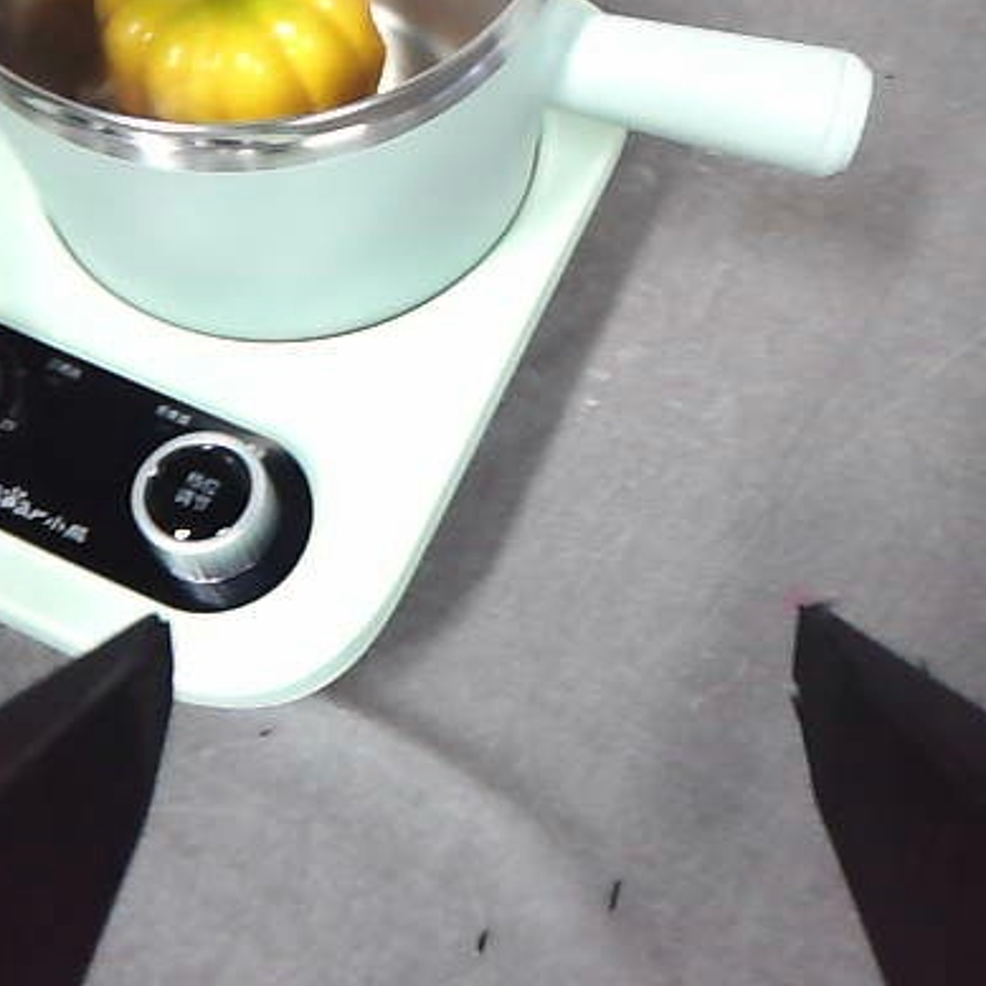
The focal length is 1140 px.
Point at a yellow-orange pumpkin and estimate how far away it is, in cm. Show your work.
Location: (236, 11)
Edges: (97, 18), (368, 8)
Size in the image = √((368 - 97)² + (18 - 8)²) = 271 px
Physical size ≈ 7.6 cm
Depth = focal length × physical size / size in the image = 1140 × 7.6 / 271 = 32.0 cm
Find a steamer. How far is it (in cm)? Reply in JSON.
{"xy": [285, 214], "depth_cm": 27.0}
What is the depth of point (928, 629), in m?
0.343
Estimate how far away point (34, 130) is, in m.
0.264
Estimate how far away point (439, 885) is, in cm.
31.0
